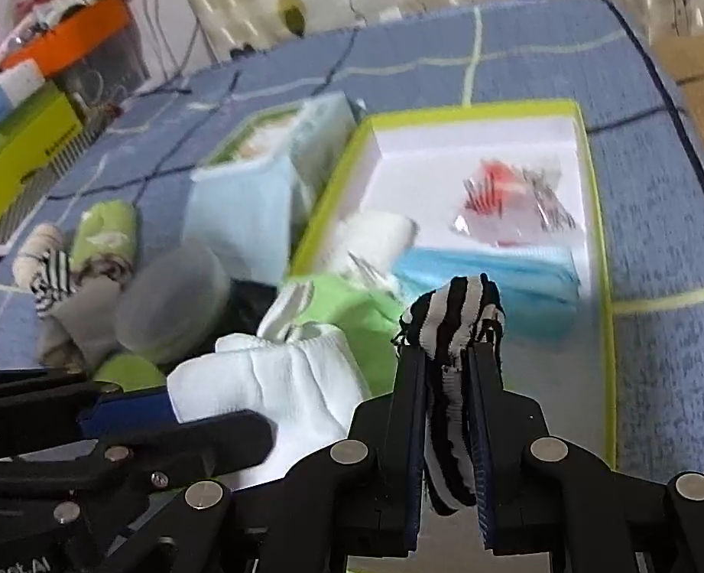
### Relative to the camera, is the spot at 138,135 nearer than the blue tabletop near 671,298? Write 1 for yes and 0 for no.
0

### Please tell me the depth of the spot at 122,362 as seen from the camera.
about 21.0 centimetres

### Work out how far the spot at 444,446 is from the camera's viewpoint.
about 11.5 centimetres

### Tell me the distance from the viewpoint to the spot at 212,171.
about 27.0 centimetres

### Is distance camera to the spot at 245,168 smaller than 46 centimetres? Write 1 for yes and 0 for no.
1

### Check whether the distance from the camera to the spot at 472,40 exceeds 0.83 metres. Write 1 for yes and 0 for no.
0

